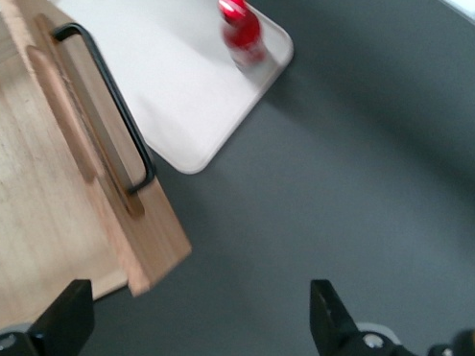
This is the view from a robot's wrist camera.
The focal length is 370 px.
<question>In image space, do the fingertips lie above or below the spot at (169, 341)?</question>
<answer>above</answer>
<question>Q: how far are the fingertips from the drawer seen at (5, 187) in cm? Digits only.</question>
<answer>30.2</answer>
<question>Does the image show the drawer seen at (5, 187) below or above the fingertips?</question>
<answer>above</answer>
